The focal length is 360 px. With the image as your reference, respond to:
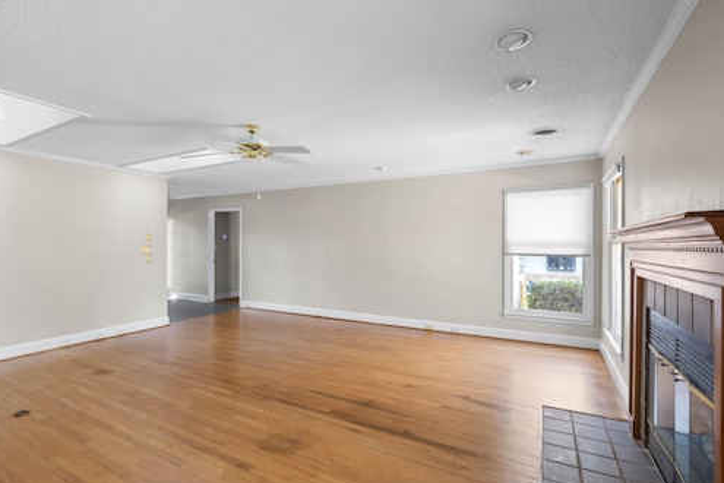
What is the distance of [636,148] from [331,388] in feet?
10.5

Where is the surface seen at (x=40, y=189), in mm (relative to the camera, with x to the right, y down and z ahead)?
(-4090, -660, 4335)

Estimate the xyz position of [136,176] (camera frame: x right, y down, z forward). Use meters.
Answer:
(-3.55, -1.02, 5.44)

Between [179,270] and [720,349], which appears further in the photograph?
[179,270]

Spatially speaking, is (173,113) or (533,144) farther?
(533,144)

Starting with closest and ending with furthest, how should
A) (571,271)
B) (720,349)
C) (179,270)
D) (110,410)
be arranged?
(720,349), (110,410), (571,271), (179,270)

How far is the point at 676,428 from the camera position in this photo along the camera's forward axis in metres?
2.03

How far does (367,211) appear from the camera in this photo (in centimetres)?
619

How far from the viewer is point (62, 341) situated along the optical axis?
453cm

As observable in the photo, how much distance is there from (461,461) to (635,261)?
1.77 m

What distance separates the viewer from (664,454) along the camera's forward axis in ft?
7.00

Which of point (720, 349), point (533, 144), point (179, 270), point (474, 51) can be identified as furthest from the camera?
point (179, 270)

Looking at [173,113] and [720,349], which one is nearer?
[720,349]

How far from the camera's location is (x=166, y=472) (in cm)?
208

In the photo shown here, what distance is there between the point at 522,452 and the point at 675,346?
110cm

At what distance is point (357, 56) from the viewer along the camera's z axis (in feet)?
7.07

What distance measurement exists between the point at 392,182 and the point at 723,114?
4.65m

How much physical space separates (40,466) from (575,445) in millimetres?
3405

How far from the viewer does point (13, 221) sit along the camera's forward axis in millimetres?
4101

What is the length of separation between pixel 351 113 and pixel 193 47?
1.40 m

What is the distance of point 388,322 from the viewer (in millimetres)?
5988

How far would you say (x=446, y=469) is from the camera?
2.20 metres

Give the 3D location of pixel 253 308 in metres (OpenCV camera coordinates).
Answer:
(-2.28, 1.38, 7.33)
